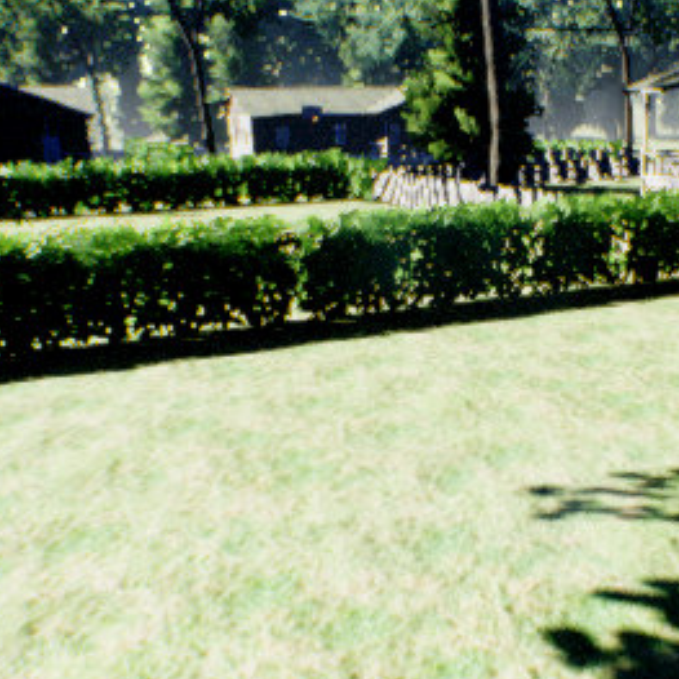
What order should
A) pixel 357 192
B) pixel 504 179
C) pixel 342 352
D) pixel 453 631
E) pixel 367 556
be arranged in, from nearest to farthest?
pixel 453 631, pixel 367 556, pixel 342 352, pixel 504 179, pixel 357 192

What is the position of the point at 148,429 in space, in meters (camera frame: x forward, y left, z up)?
(9.98, 2.11, -1.05)

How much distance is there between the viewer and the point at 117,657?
5647 mm

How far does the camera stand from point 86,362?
1317 centimetres

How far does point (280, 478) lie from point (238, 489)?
0.41 metres

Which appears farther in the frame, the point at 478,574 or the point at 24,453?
the point at 24,453

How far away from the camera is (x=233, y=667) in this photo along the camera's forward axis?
5379 mm

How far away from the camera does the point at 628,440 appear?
8.41m

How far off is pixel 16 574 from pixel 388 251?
8.98 metres

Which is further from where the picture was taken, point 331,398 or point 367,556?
point 331,398

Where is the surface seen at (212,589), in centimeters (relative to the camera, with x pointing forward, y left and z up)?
(634, 90, -187)

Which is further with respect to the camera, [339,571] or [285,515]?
[285,515]

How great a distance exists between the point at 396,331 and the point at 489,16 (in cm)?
1802

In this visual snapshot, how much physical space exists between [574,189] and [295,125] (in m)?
36.3

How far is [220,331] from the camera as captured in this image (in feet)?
48.0

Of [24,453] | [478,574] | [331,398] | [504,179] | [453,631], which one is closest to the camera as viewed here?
[453,631]

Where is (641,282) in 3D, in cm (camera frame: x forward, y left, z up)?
(1612, -619, 116)

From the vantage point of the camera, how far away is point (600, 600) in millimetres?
5604

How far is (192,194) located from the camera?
38610 mm

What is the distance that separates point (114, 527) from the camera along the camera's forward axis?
754 cm

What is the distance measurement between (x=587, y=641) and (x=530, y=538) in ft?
4.77

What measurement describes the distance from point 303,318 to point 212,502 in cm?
761

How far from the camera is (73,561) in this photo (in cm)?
701
